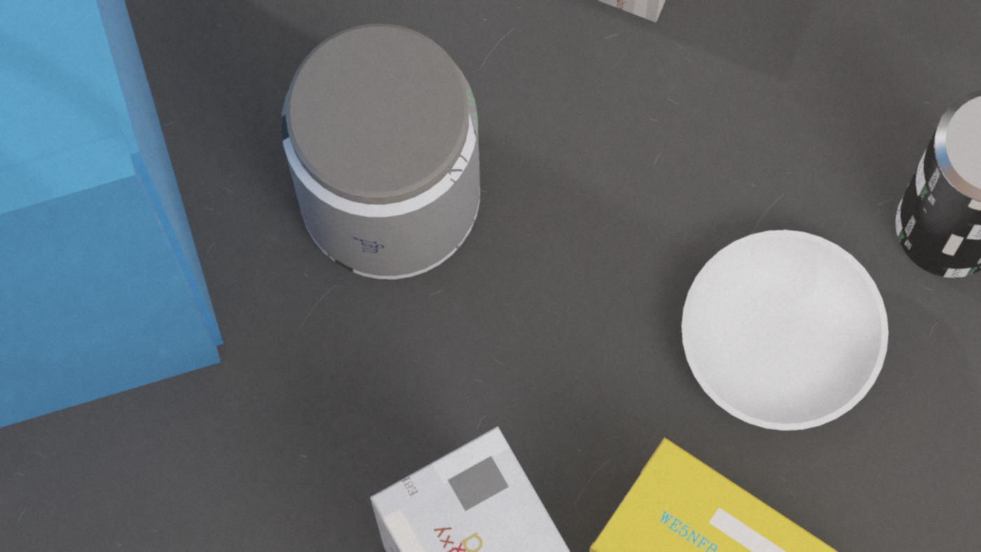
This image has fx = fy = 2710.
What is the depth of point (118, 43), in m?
1.113
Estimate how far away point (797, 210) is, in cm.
131.8
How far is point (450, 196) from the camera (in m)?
1.217
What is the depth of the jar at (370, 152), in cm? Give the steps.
True size ≈ 8.4 cm
Endpoints: (289, 165), (477, 137)
Size in the image = √((477 - 289)² + (165 - 137)²) = 190 px
Distance from the camera = focal length × true size / size in the image = 2710 × 8.4 / 190 = 119.8 cm
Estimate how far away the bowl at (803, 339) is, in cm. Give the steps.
True size ≈ 9.7 cm
Endpoints: (692, 283), (876, 376)
Size in the image = √((876 - 692)² + (376 - 283)²) = 206 px
Distance from the camera = focal length × true size / size in the image = 2710 × 9.7 / 206 = 127.6 cm
